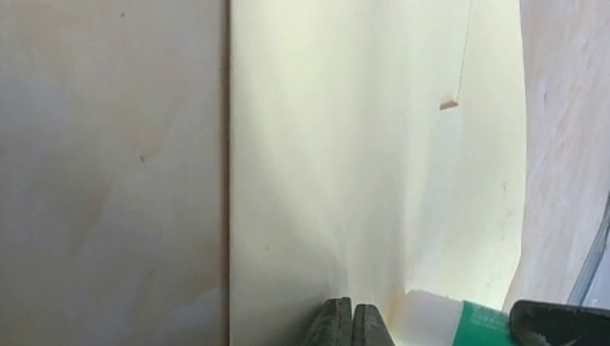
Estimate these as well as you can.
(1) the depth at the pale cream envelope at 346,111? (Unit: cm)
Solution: 14
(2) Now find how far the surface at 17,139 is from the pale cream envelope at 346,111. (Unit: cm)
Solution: 8
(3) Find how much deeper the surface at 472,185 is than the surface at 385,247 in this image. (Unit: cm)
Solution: 6
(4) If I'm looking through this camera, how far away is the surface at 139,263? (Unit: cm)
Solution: 9
